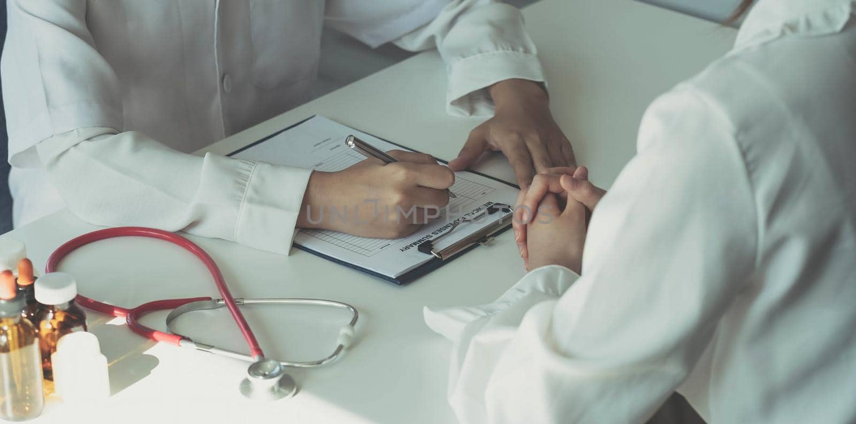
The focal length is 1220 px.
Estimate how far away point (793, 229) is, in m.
0.84
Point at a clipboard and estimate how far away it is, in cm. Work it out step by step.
Location: (427, 246)
Opposite edges: (229, 154), (489, 244)
Size in the image = √((489 - 229)² + (244 - 154)²) = 275 px
Real size ≈ 26.3 cm
Depth = focal length · real size / size in the image = 1220 · 26.3 / 275 = 116.7 cm
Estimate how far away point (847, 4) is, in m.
0.87
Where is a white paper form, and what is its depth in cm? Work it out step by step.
Location: (364, 249)
Opposite edges: (243, 149), (472, 232)
Size in the image = √((472 - 243)² + (232 - 149)²) = 244 px
Real size ≈ 25.1 cm
Depth = focal length · real size / size in the image = 1220 · 25.1 / 244 = 125.5 cm
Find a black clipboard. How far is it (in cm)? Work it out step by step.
Location: (367, 271)
Opposite edges: (231, 153), (465, 253)
Size in the image = √((465 - 231)² + (253 - 153)²) = 254 px
Real size ≈ 23.7 cm
Depth = focal length · real size / size in the image = 1220 · 23.7 / 254 = 113.8 cm
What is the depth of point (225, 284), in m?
1.10
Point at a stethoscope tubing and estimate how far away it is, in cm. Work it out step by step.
Location: (156, 303)
Opposite edges: (62, 245), (264, 355)
Size in the image = √((264 - 62)² + (355 - 245)²) = 230 px
Real size ≈ 20.4 cm
Depth = focal length · real size / size in the image = 1220 · 20.4 / 230 = 108.2 cm
